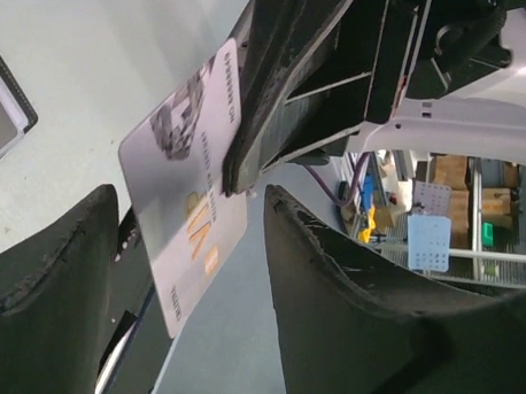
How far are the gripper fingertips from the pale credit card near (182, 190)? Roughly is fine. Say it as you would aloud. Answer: Eleven millimetres.
